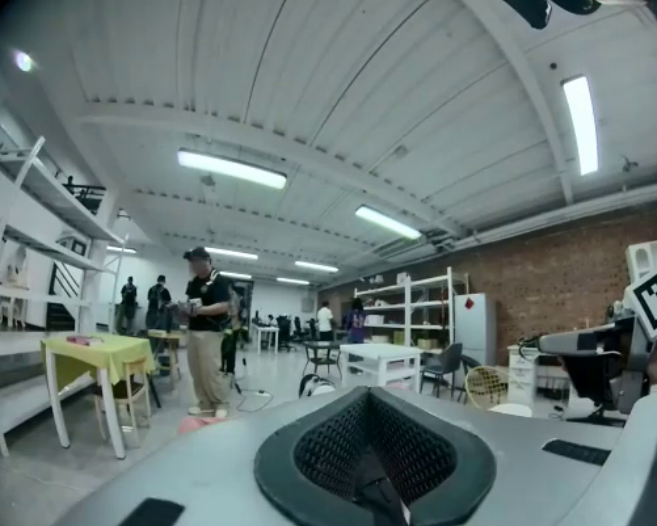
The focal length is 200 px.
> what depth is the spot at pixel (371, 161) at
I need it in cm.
231
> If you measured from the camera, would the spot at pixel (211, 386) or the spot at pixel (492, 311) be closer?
spot at pixel (211, 386)
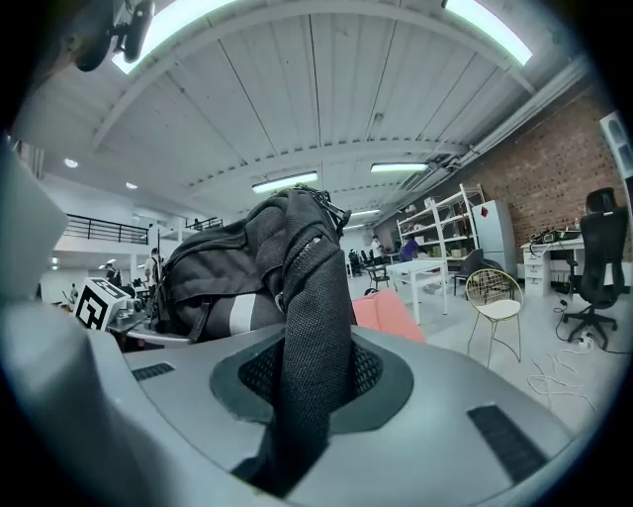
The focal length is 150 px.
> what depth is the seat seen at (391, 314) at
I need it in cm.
73
